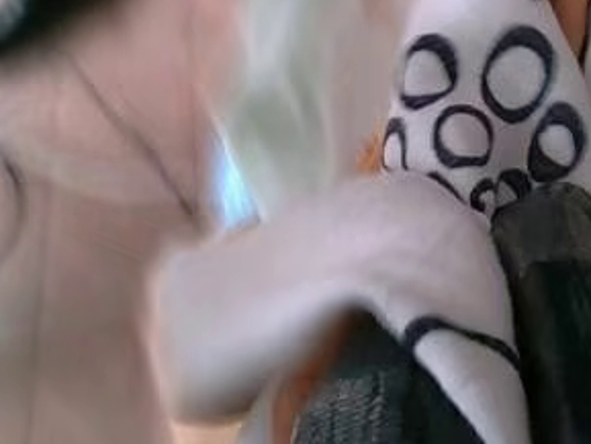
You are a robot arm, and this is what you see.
Which one is more in the foreground, the surface at (475, 129) or the surface at (524, 369)? Answer in JSON. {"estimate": "surface at (524, 369)"}
How much distance separates the camera from the surface at (334, 299)? (Unit: m) Answer in JSON. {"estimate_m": 0.075}
Looking at this photo, would you say the surface at (322, 320) is nearer to the camera than the surface at (547, 43)? Answer in JSON. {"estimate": true}
